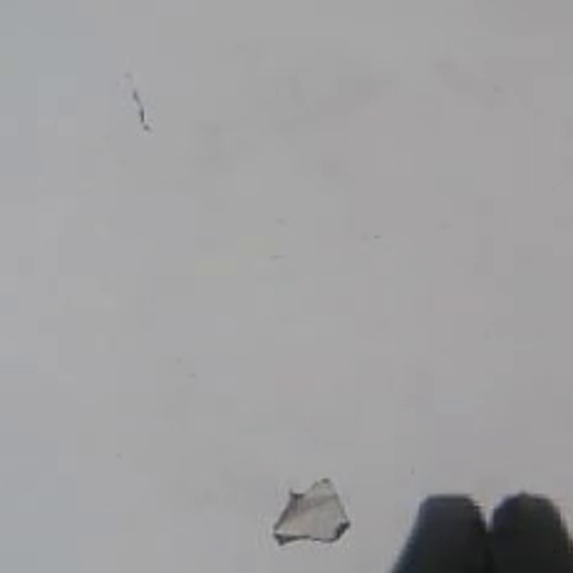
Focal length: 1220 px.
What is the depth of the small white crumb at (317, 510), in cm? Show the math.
True size ≈ 1.9 cm
Endpoints: (280, 513), (346, 509)
Size in the image = sqrt((346 - 280)^2 + (513 - 509)^2) = 66 px
Distance from the camera = focal length * true size / size in the image = 1220 * 1.9 / 66 = 35.1 cm
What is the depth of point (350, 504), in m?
0.357
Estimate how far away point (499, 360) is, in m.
0.411
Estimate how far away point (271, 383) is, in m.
0.392
